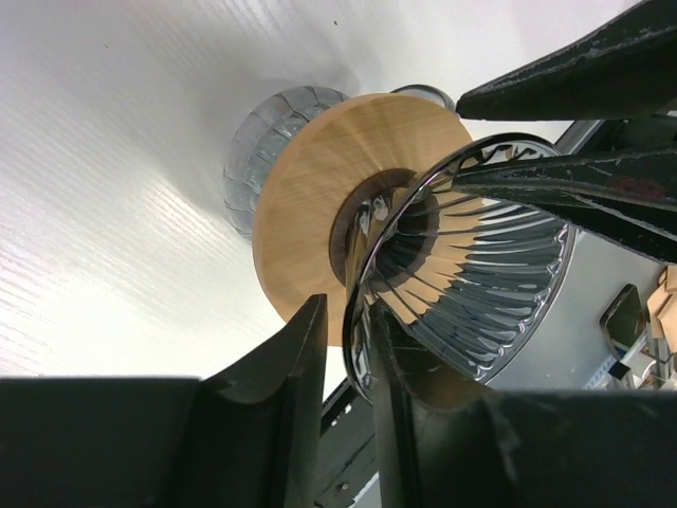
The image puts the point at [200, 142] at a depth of 0.230 m.
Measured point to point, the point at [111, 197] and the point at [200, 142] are 0.055 m apart.
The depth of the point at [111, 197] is 0.217 m.
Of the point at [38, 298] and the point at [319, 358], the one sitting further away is the point at [38, 298].
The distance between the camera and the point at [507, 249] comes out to 0.182 m.
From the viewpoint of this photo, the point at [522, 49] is 0.331 m away.
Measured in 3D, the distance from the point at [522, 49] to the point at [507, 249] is 0.233 m.
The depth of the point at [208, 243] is 0.256 m.
